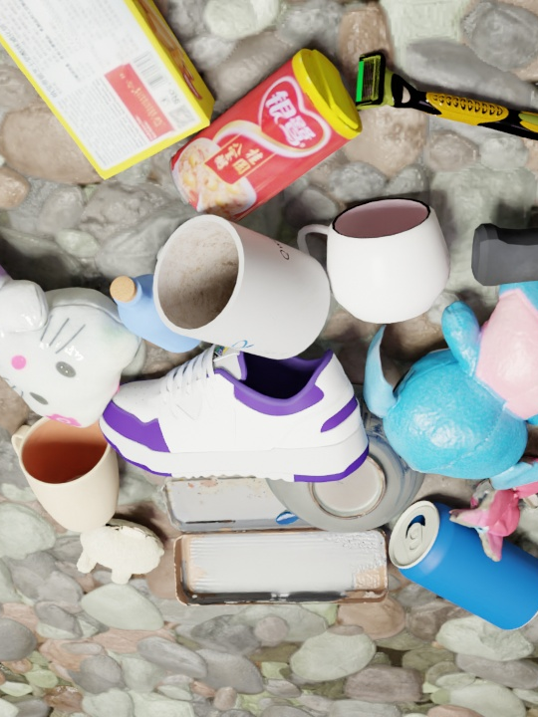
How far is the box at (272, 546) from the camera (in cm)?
90.4
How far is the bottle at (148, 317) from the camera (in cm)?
69.4
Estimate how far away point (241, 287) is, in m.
0.618
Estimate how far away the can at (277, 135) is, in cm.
62.9
